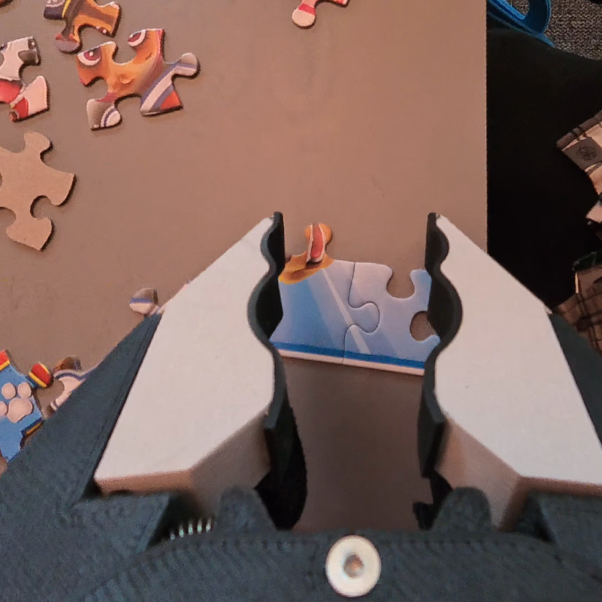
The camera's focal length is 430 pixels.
**Question:** Give me the direct distance from the desk seen at 315,112 to the surface at 254,219. Give it in metres.
**Answer:** 0.049 meters

**Question:** For this image, determine the depth of the desk seen at 315,112. Give it in metres.
**Answer:** 0.168 meters

**Question:** Estimate depth: the surface at 260,115. Give it in metres.
**Answer:** 0.172 meters

**Question:** Let me know the depth of the surface at 239,147. Give it in metres.
**Answer:** 0.174 meters

**Question:** Straight-line distance, the surface at 239,147 to the surface at 5,216? Give it in metres.
**Answer:** 0.102 meters

